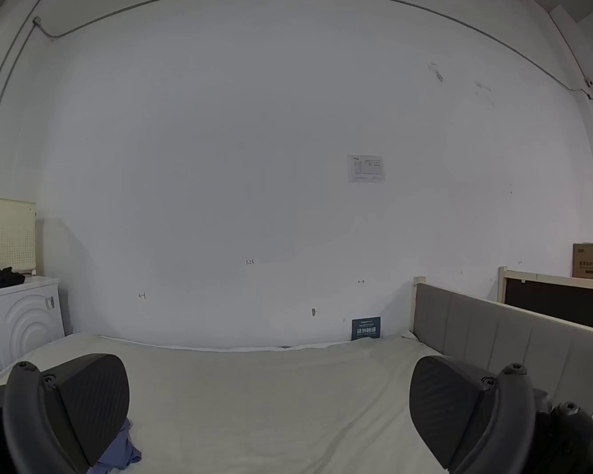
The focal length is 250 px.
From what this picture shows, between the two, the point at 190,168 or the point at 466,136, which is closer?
the point at 190,168

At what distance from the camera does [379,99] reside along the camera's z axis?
1400 millimetres

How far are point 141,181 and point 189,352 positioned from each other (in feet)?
3.334

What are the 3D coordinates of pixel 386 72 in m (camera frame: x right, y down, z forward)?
(0.634, -1.099, 1.408)

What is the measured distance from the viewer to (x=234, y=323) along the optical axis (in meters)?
1.304

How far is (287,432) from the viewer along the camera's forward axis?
1.949 feet

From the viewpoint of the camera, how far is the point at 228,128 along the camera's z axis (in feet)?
4.336

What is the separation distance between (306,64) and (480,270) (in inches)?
69.98

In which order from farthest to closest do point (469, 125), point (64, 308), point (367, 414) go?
point (469, 125) > point (64, 308) > point (367, 414)

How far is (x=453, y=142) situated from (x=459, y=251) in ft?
2.364

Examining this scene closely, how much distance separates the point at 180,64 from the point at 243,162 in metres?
0.883

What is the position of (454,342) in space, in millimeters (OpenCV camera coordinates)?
(714, 462, 925)

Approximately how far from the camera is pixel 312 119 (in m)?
1.362

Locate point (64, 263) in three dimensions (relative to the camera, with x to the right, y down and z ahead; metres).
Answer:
(-1.569, 0.184, 1.206)

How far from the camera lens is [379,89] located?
4.597 feet

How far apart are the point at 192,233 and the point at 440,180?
1.535 metres

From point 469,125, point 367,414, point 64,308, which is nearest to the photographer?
point 367,414

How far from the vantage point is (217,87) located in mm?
1321

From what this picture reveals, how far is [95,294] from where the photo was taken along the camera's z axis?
1229 millimetres

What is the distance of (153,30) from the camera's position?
1.284 metres

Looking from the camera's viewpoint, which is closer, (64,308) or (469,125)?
(64,308)

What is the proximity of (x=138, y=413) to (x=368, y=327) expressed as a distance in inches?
48.28
